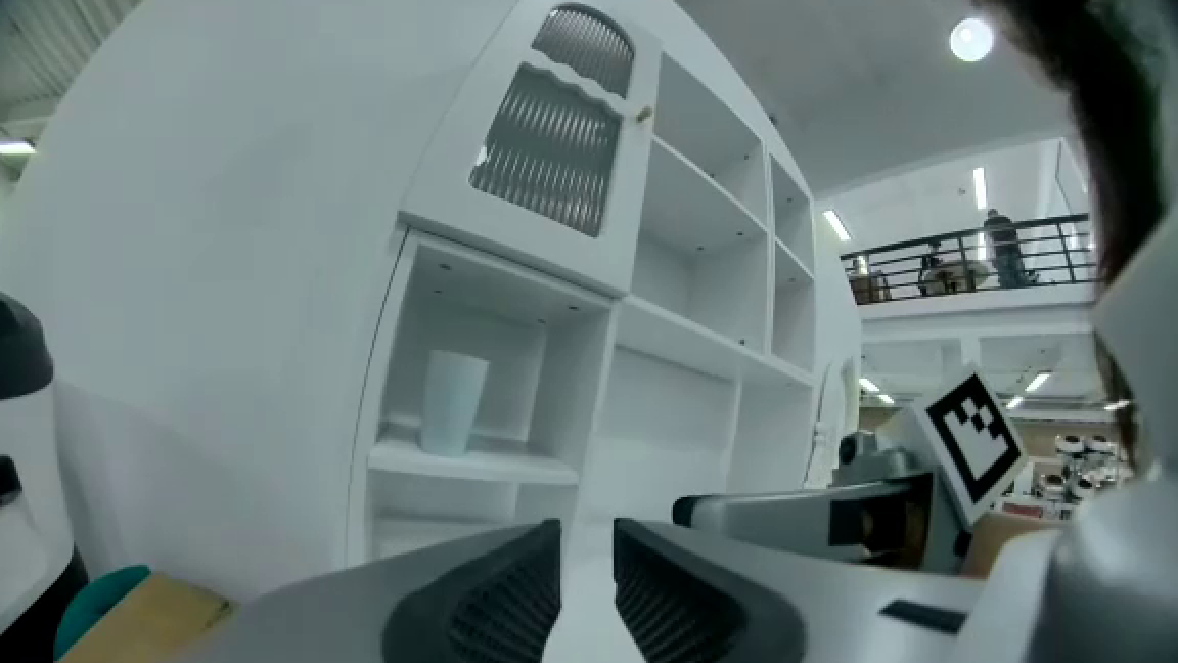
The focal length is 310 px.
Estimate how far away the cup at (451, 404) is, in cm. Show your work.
Physical size ≈ 6.4 cm
Edges: (424, 398), (478, 411)
Size in the image = sqrt((478 - 424)^2 + (411 - 398)^2) = 56 px
Depth = focal length * physical size / size in the image = 310 * 6.4 / 56 = 35.4 cm
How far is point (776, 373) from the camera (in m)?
0.69
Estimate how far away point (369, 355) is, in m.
0.27
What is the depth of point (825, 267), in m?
1.41
